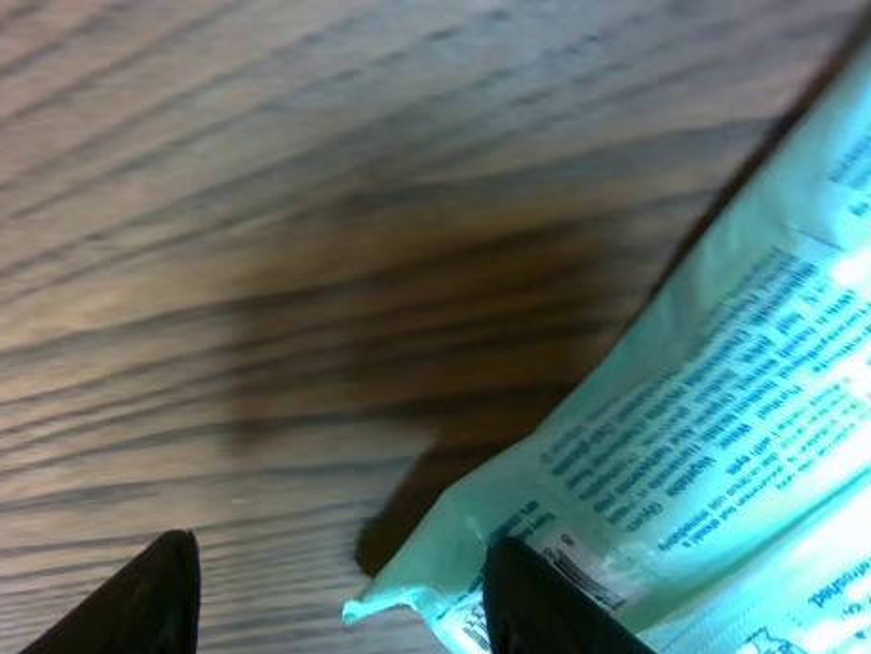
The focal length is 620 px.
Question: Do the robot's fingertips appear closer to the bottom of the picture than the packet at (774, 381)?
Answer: Yes.

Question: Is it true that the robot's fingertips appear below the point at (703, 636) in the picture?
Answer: No.

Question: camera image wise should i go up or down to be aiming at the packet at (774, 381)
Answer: Go up to aim at the packet at (774, 381).

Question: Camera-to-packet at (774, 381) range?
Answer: Close to 8.8 cm.

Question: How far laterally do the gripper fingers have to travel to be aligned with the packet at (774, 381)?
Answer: Just about 6.1 cm to the right.

